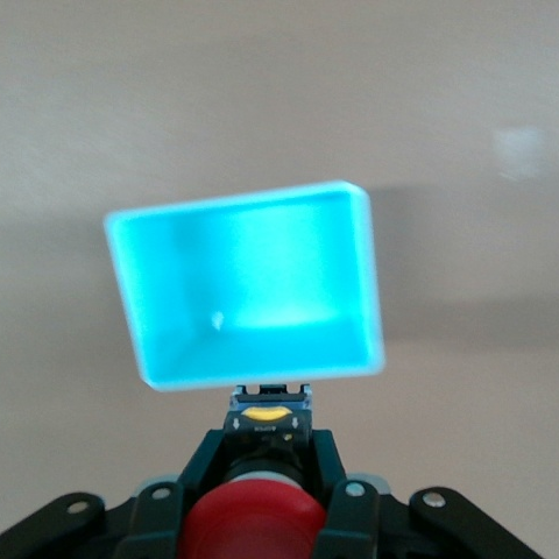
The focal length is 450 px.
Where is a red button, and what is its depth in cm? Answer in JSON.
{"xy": [248, 524], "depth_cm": 10.4}
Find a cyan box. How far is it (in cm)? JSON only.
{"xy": [242, 284], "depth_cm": 32.4}
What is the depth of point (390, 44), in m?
0.280
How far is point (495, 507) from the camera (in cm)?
35.6
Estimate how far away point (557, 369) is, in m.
0.324
